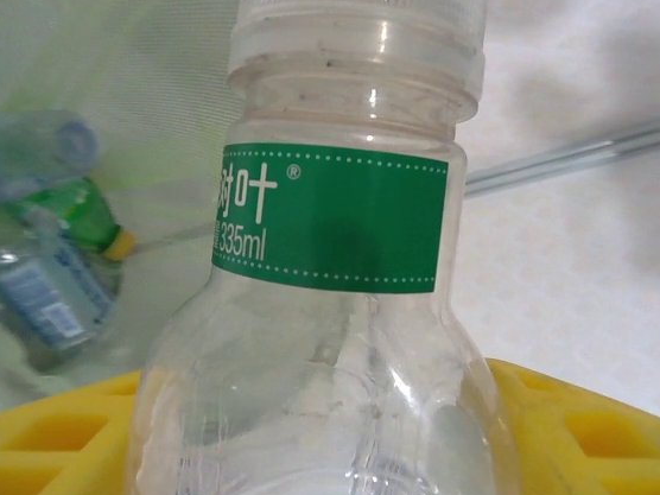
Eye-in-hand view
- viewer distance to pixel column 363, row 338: 7.1 cm.
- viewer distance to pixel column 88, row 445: 6.0 cm.
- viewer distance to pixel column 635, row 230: 69.3 cm.
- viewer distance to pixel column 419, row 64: 7.6 cm.
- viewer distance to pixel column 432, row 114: 7.9 cm.
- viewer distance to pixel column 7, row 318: 35.0 cm.
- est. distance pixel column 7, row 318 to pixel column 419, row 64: 39.0 cm.
